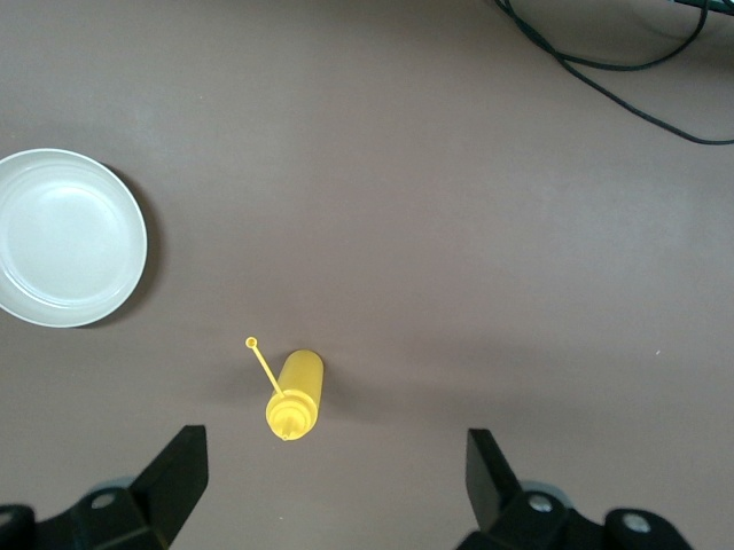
- What's the range from the camera to the beige plate at (69, 238)? Roughly is fine.
- Approximately 20 inches.
- Estimate the camera's range to the surface at (574, 25). Roughly is fine.
- Depth: 20 inches.
- I need to know: is the surface at (182, 389) nearer the camera than the yellow squeeze bottle at (297, 395) is?
- No.
- Which is nearer in depth, the surface at (674, 363) or the surface at (194, 63)?
- The surface at (194, 63) is nearer the lens.
